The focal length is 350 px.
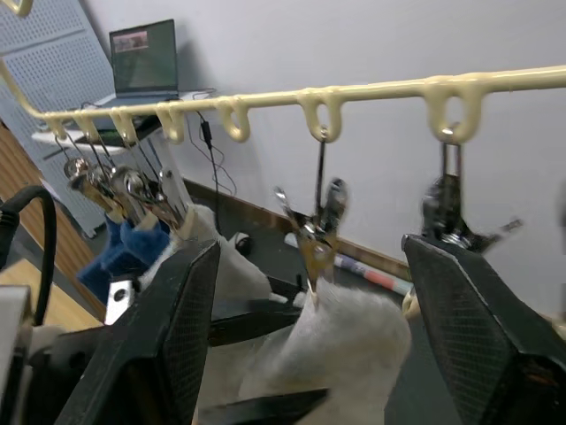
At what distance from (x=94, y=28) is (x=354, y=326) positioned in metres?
1.746

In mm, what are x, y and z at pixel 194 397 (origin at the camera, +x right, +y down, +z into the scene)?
(-20, 42, 76)

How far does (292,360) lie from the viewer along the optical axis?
14.0cm

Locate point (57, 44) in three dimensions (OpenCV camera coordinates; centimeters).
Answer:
(-83.8, -61.1, 126.6)

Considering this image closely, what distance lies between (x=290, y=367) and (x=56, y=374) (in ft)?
0.284

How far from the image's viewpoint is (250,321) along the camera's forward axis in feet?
0.486

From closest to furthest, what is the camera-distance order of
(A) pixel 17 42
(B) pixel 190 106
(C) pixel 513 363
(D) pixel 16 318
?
(C) pixel 513 363 → (D) pixel 16 318 → (B) pixel 190 106 → (A) pixel 17 42

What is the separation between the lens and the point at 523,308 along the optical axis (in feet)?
0.216

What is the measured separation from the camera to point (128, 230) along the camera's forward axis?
19.2 cm

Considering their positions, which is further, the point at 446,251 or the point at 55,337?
the point at 55,337

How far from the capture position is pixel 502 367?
0.203 ft

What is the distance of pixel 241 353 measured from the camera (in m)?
0.152

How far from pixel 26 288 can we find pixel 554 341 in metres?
0.147

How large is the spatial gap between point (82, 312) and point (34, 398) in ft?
1.049

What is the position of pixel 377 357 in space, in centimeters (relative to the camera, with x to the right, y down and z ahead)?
(3.8, 5.9, 13.8)

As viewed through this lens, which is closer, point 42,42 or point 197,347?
point 197,347

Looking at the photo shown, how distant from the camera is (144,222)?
19.1 centimetres

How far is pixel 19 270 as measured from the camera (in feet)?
1.588

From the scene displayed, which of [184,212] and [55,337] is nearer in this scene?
[55,337]

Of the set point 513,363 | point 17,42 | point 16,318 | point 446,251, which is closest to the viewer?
point 513,363

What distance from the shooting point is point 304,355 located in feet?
0.452

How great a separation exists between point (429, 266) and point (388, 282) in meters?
0.987
